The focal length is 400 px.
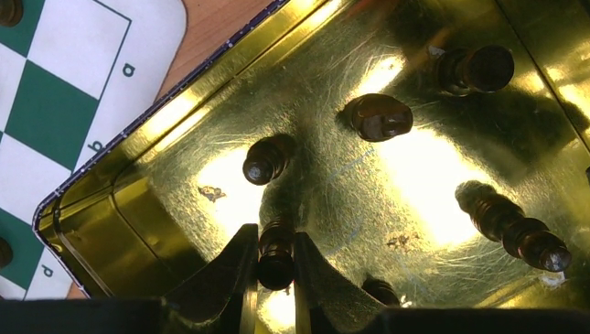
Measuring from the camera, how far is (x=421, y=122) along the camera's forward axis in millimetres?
156

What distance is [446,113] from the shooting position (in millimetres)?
156

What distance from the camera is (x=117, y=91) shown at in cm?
16.8

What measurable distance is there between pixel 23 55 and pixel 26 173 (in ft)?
0.176

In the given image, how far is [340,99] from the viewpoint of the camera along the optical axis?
0.512ft

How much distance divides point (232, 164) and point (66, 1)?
3.78 inches

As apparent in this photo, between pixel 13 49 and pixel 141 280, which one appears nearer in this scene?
pixel 141 280

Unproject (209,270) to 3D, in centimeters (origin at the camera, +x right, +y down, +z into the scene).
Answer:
(-2.1, 2.6, 9.6)

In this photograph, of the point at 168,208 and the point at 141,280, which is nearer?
the point at 141,280

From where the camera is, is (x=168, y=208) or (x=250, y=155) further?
(x=168, y=208)

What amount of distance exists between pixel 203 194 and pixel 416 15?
0.356ft

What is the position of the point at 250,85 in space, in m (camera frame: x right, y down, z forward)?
(-0.018, -0.032, 0.156)

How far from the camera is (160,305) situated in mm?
36

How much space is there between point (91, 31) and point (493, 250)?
7.59 inches

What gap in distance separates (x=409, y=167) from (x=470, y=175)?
0.081ft

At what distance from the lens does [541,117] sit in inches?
6.10

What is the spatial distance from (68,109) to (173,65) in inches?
2.09

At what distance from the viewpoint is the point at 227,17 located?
0.158 metres

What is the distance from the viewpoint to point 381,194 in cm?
16.4

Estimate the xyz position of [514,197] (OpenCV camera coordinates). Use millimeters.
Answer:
(89, 12, 163)

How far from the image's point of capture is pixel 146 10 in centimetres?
15.9
